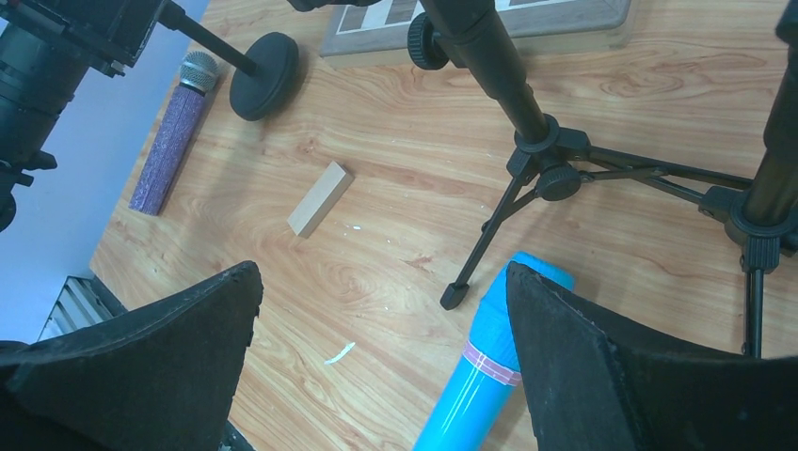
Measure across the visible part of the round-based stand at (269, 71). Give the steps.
Real size ~ 10.6 cm
Opposite edges: (242, 118), (289, 38)
Apparent size = sqrt((289 - 242)**2 + (118 - 38)**2) = 93 px
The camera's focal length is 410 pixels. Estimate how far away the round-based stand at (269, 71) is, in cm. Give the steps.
Distance = focal length * real size / apparent size = 410 * 10.6 / 93 = 46.7 cm
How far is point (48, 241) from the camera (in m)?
0.643
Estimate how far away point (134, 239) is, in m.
0.592
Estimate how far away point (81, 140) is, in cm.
63.7
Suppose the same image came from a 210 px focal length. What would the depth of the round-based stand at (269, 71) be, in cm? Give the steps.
Distance = focal length * real size / apparent size = 210 * 10.6 / 93 = 23.9 cm
